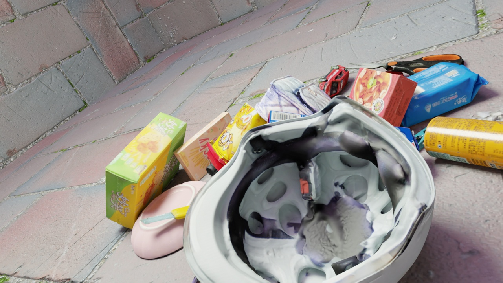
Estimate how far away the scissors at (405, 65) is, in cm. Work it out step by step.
Edge pixels: (345, 68), (461, 56)
True size across the view ≈ 24.0 cm
Apparent size = √((461 − 345)² + (68 − 56)²) = 117 px
Focal length ≈ 360 px
Depth = focal length × true size ÷ apparent size = 360 × 24.0 ÷ 117 = 73.8 cm
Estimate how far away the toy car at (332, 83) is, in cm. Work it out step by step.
Edge pixels: (346, 68), (324, 91)
True size across the view ≈ 7.5 cm
Apparent size = √((346 − 324)² + (91 − 68)²) = 32 px
Depth = focal length × true size ÷ apparent size = 360 × 7.5 ÷ 32 = 84.4 cm
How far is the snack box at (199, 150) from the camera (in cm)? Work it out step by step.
Edge pixels: (179, 161), (231, 118)
True size across the view ≈ 15.5 cm
Apparent size = √((231 − 179)² + (161 − 118)²) = 67 px
Depth = focal length × true size ÷ apparent size = 360 × 15.5 ÷ 67 = 83.3 cm
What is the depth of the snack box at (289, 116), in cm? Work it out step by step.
Edge pixels: (269, 112), (416, 139)
True size across the view ≈ 21.1 cm
Apparent size = √((416 − 269)² + (139 − 112)²) = 149 px
Depth = focal length × true size ÷ apparent size = 360 × 21.1 ÷ 149 = 51.0 cm
